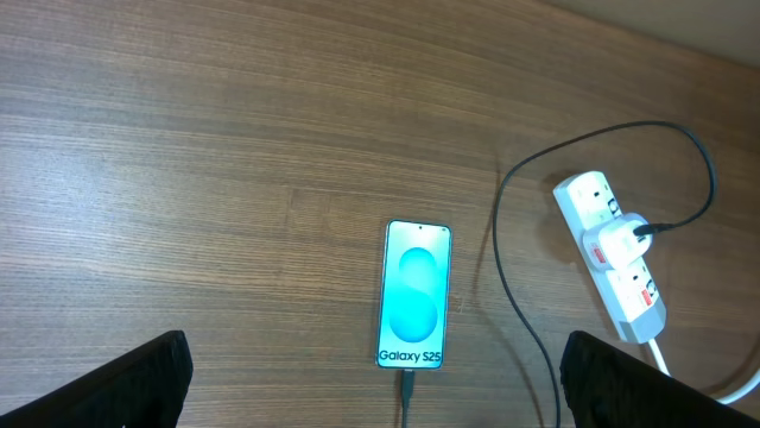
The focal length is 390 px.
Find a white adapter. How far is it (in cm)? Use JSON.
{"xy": [610, 247], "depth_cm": 40.6}
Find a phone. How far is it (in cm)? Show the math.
Position in the image: (418, 241)
Endpoints: (409, 368), (419, 223)
Size in pixels = √((419 − 409)² + (368 − 223)²) = 145 px
Physical size ≈ 14.5 cm
Depth = focal length × physical size / size in pixels = 390 × 14.5 / 145 = 39.0 cm
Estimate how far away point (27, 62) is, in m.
0.333
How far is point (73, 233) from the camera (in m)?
0.326
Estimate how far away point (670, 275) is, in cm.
49.4
